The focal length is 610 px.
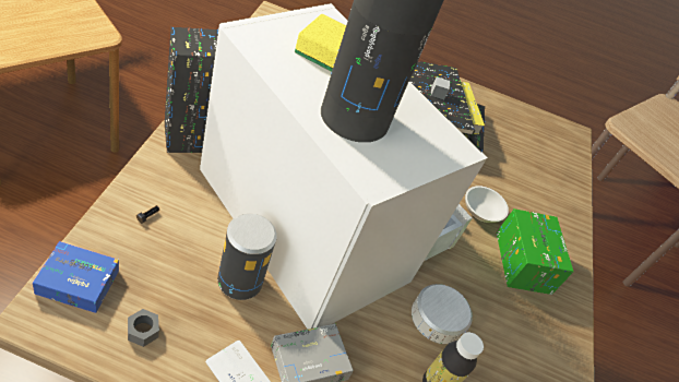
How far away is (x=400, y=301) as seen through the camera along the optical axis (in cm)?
94.0

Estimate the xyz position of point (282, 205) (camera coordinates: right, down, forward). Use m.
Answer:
(-0.077, 0.020, 0.817)

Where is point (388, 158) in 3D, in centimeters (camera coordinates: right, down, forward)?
(5.7, -3.8, 71.8)

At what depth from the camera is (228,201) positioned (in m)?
0.955

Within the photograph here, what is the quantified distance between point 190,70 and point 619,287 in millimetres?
1894

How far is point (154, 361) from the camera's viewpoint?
2.563ft

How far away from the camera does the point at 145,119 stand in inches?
86.17

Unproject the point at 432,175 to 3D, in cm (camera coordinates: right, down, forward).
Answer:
(10.9, -1.9, 71.8)

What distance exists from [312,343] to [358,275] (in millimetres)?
114

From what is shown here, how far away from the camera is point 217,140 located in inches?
36.15

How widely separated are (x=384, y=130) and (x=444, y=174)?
0.087 meters

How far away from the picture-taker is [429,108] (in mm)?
802

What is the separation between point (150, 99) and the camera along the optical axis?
226.0cm

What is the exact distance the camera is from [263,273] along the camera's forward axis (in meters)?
0.840

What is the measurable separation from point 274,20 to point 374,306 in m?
0.443

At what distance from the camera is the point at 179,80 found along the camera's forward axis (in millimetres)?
903

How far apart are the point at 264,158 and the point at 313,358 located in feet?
0.889
